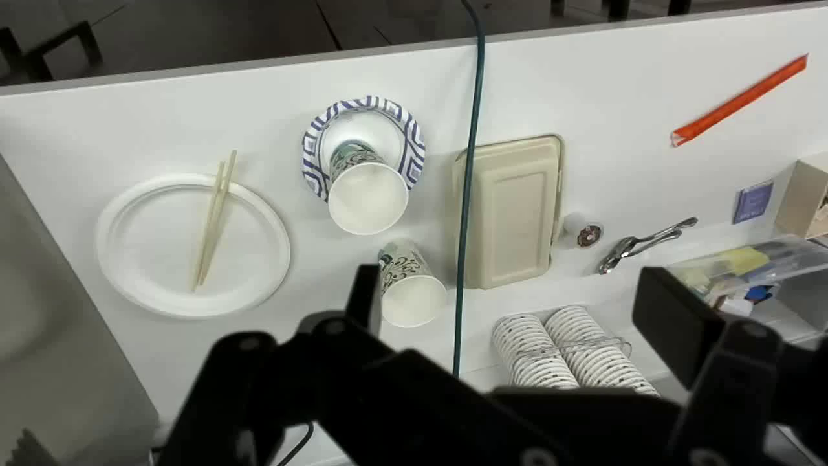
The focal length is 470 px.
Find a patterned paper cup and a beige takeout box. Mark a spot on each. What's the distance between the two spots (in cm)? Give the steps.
Patterned paper cup: pixel (413, 300), depth ≈ 62.2 cm
Beige takeout box: pixel (515, 220), depth ≈ 63.5 cm
Gap in the image plane ≈ 17.3 cm
Depth gap = 63.5 - 62.2 = 1.3 cm
Straight-line distance = sqrt(gap in the image plane^2 + depth gap^2) = sqrt(17.3^2 + 1.3^2) = 17.3 cm
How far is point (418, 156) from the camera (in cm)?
59.4
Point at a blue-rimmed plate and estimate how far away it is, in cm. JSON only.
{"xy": [312, 155], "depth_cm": 56.4}
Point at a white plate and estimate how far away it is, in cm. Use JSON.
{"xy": [129, 259], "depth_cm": 60.4}
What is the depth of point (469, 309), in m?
0.809
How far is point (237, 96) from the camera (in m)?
0.535
